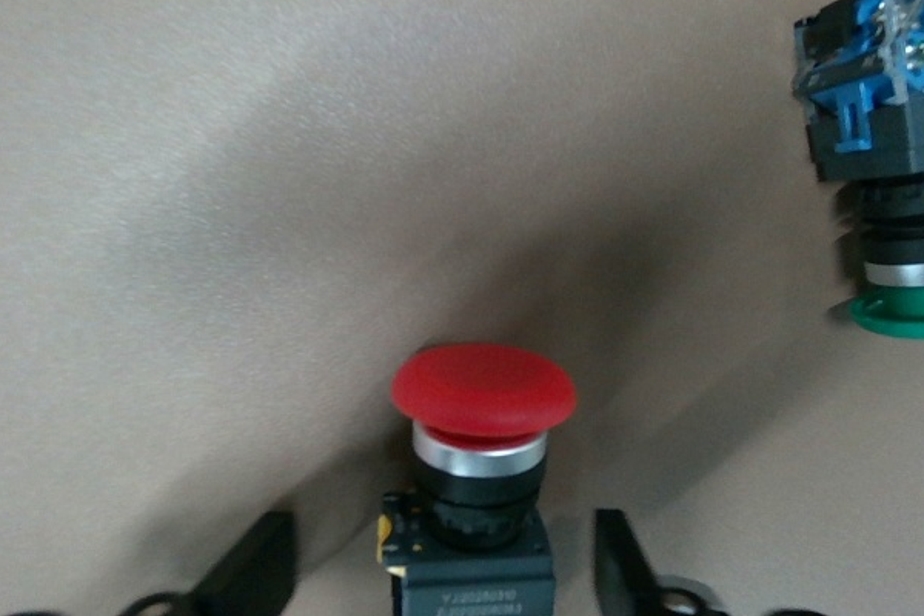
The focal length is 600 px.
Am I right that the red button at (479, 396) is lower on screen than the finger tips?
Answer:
no
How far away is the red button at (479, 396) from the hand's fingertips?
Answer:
approx. 0.060 m
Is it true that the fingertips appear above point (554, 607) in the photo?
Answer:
yes
